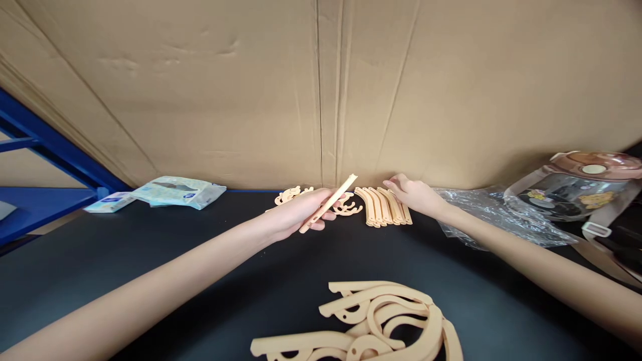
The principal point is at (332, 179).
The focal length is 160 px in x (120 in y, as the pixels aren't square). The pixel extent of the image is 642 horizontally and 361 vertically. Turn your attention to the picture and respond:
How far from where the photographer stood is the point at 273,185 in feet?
1.355

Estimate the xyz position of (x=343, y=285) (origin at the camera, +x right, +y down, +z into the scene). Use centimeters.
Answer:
(1.4, 18.3, 20.8)

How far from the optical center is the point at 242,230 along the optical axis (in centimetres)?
16.0

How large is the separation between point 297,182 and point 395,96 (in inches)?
12.10

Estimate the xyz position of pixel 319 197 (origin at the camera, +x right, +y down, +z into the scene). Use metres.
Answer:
(-0.016, 0.029, 0.205)

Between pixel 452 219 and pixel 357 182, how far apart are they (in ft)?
0.671

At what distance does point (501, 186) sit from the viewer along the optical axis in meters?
0.388

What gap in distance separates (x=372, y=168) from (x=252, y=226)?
0.925 ft

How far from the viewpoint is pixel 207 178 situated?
1.276 feet

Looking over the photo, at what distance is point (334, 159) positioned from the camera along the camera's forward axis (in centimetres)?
34.5

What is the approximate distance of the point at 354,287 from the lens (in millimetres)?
206

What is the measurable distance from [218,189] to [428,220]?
1.556 feet

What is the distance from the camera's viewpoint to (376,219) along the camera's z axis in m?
0.306

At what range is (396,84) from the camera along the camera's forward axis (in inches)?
9.53

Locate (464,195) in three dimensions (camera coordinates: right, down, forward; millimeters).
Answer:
(327, 49, 396)

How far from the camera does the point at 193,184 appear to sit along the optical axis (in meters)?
0.357
